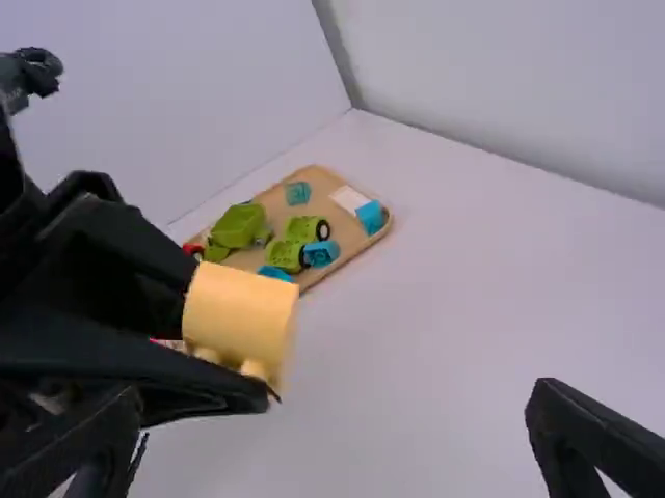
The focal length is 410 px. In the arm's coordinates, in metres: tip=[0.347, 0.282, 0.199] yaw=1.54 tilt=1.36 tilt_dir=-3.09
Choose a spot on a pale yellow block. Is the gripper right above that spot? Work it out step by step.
Pale yellow block: pixel (241, 319)
Where the gripper would land: below the picture
Error right in the picture ≈ -0.027 m
Error up in the picture ≈ 0.029 m
Picture right, in the arm's axes = (cos(yaw), sin(yaw)) = (cos(1.54), sin(1.54)) = (0.031, 1.000)
Picture up, in the arm's axes = (-sin(yaw), cos(yaw)) = (-1.000, 0.031)
Move = error right * picture right + error up * picture up = -0.027 * (0.031, 1.000) + 0.029 * (-1.000, 0.031) = (-0.030, -0.026) m
Target = tip + move = (0.347, 0.282) + (-0.030, -0.026) = (0.317, 0.256) m
Length of the move = sqrt((-0.030)^2 + (-0.026)^2) = 0.040 m
Lined up (within 0.02 m)? 0.040 >= 0.02, so no
